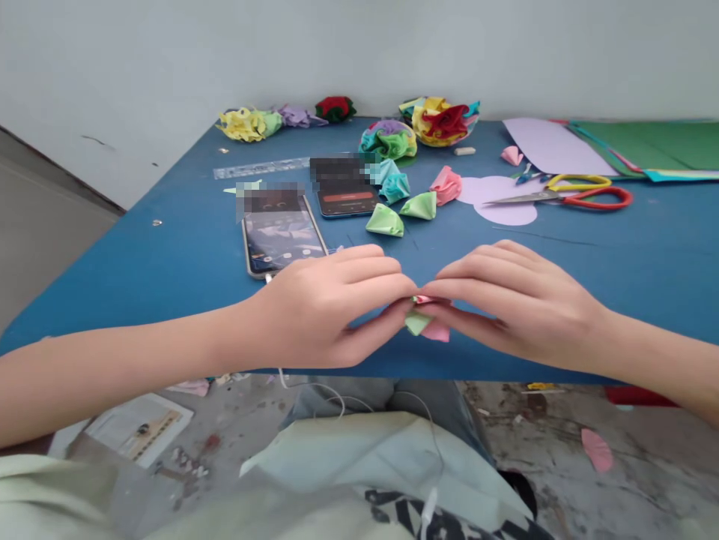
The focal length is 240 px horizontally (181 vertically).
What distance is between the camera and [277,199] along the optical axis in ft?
0.972

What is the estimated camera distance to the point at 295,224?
0.882ft

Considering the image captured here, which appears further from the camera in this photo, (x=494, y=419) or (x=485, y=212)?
(x=494, y=419)

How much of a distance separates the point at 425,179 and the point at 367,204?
0.124 meters

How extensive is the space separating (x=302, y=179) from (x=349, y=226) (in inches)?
5.36

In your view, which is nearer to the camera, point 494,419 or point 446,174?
point 446,174

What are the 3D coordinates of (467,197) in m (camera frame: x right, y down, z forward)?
(0.146, -0.130, 0.314)

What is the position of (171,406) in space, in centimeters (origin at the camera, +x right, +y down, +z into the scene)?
(-69.7, 67.0, 91.0)

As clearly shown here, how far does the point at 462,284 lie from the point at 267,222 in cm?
23.3

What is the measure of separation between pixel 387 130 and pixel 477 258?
34.0 centimetres

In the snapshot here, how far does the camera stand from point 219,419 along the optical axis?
34.11 inches

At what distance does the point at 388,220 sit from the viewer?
24.8cm

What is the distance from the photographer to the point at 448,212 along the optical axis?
0.297 metres

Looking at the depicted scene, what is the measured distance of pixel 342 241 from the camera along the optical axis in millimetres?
265

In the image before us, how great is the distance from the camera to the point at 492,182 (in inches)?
13.21

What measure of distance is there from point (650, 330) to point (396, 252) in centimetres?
19.5

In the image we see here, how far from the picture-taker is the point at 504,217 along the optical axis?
29.1cm

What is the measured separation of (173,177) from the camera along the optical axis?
0.354 metres

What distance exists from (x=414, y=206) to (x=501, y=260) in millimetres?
173

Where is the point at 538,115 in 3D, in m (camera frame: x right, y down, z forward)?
(0.394, -0.451, 0.505)
